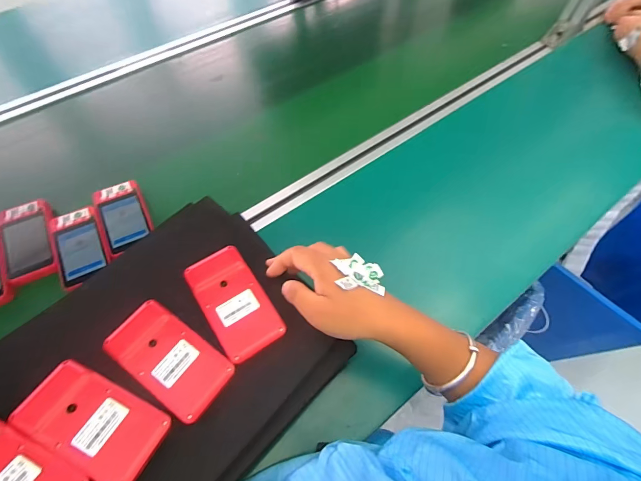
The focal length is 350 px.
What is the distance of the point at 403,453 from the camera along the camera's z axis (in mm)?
238

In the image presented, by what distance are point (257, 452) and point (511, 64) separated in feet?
2.749

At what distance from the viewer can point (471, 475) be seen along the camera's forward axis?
20.3cm

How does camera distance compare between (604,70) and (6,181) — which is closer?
(604,70)

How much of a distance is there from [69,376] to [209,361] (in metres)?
0.123

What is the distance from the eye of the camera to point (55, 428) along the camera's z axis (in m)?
0.291

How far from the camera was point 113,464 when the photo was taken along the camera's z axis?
0.283 m

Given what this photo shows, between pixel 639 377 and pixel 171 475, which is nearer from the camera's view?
pixel 171 475

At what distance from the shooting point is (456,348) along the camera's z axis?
0.327 metres

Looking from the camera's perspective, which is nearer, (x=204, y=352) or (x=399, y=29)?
(x=204, y=352)

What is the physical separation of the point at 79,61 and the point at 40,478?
1.729 m

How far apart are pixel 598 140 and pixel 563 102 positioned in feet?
0.321

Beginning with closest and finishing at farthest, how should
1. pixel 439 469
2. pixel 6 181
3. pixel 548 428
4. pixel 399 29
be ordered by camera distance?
pixel 439 469 < pixel 548 428 < pixel 6 181 < pixel 399 29

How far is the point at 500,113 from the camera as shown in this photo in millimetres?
657

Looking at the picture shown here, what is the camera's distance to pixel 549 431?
0.257 m

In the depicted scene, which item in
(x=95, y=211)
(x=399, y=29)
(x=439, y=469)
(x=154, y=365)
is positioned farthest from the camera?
(x=399, y=29)

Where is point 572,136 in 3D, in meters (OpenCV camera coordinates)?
(0.454, -0.186, 0.624)

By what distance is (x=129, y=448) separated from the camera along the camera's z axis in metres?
0.290

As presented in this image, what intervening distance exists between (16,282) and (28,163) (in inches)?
20.59

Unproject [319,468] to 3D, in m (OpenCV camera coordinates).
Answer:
(-0.001, 0.168, 0.253)

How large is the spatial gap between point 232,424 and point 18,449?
16.6 centimetres

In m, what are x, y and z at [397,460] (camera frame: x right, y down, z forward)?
(0.053, 0.151, 0.236)

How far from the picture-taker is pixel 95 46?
1.486m
